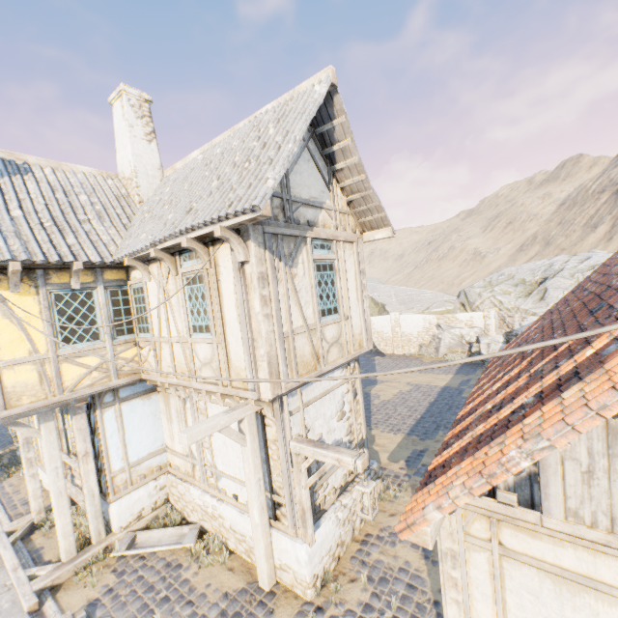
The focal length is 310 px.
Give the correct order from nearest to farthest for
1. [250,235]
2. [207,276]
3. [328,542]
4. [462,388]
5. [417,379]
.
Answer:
[250,235] → [207,276] → [328,542] → [462,388] → [417,379]

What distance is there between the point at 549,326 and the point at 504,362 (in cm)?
120

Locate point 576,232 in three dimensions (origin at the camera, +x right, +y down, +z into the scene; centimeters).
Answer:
(4493, -1287, 5181)

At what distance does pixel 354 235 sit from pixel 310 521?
654 cm

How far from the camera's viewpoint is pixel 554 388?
10.6 feet

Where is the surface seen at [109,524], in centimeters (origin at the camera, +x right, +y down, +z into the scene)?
(-514, 557, 797)

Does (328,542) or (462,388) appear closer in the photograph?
(328,542)

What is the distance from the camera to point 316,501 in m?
6.52

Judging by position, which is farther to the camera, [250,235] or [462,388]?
[462,388]

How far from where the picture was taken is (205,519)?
7758mm

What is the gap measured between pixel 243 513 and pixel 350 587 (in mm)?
2577

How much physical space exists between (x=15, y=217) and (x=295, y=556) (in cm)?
901

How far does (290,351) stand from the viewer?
19.1ft

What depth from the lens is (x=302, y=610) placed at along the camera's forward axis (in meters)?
5.65

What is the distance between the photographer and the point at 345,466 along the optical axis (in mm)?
5121

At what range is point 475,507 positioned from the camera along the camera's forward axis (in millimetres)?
3816

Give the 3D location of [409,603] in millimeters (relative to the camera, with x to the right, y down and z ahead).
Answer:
(1822, 5308, 5578)

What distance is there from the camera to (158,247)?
611 cm

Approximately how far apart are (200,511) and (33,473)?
16.8 feet

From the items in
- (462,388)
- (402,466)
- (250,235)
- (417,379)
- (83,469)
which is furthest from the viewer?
(417,379)

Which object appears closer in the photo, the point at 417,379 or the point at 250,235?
the point at 250,235

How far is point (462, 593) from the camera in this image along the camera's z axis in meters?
4.09

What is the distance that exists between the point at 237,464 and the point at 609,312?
7213 millimetres
